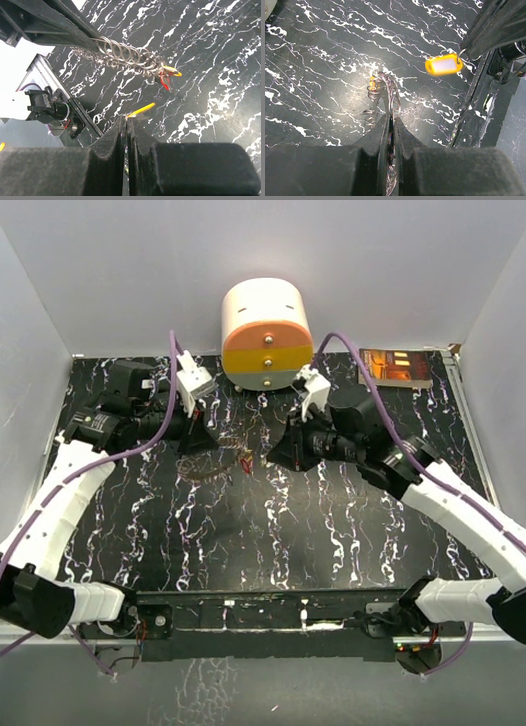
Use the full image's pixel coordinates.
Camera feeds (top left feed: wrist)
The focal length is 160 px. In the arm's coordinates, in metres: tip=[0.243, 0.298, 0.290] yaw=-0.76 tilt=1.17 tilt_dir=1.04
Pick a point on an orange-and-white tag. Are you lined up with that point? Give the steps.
Orange-and-white tag: at (142, 109)
Spot straight below the gripper: (178, 129)
Error right in the picture ≈ -0.091 m
Error up in the picture ≈ 0.055 m
Picture right, in the arm's axes = (cos(yaw), sin(yaw)) = (cos(-0.76), sin(-0.76)) = (0.725, -0.689)
Picture up, in the arm's axes = (-sin(yaw), cos(yaw)) = (0.689, 0.725)
Move = error right × picture right + error up × picture up = -0.091 × (0.725, -0.689) + 0.055 × (0.689, 0.725) = (-0.028, 0.103) m
Target = tip + move = (0.243, 0.298) + (-0.028, 0.103) = (0.215, 0.401) m
Length of the move = √((-0.028)² + 0.103²) = 0.107 m
Lined up (within 0.02 m)? 0.107 ≥ 0.02, so no
